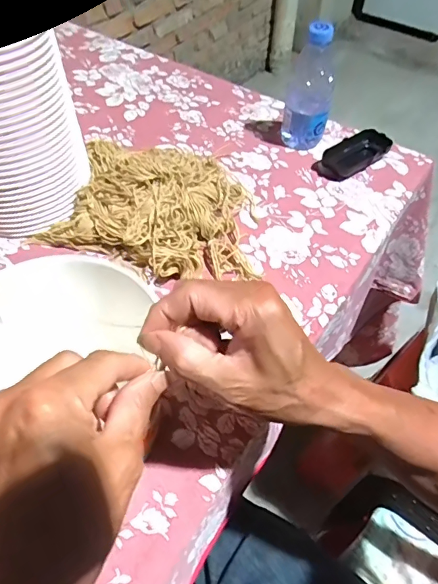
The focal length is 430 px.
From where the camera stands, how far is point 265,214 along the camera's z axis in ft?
1.866

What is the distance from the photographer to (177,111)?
0.714 metres

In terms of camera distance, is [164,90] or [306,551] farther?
[164,90]

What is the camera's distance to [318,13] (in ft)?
7.955

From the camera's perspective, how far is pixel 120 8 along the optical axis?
1429 mm

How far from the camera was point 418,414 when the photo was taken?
312mm

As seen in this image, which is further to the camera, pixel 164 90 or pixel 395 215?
pixel 164 90

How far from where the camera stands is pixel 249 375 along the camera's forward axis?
25.8cm

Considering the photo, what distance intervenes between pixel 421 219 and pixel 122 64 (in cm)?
59.8

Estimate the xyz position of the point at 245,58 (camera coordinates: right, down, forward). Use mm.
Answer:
(139, -1224, 2262)

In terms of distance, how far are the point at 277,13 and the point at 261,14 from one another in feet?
0.423

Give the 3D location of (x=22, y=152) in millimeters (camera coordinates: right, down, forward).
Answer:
(-226, -161, 496)

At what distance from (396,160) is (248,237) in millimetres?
279

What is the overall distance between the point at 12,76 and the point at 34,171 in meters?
0.102

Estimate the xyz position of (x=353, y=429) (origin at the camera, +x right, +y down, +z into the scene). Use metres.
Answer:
(0.089, 0.091, 0.286)

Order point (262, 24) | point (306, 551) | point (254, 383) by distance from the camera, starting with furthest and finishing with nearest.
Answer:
point (262, 24) > point (306, 551) > point (254, 383)

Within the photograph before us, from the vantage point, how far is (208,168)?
580 mm

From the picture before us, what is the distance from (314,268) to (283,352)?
0.279 metres

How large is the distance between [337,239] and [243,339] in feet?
1.093

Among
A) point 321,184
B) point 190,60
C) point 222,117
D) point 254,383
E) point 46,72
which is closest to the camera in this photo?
point 254,383

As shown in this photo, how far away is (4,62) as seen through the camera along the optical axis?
1.480 feet

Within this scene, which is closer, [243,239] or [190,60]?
[243,239]

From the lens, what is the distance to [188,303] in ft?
0.848
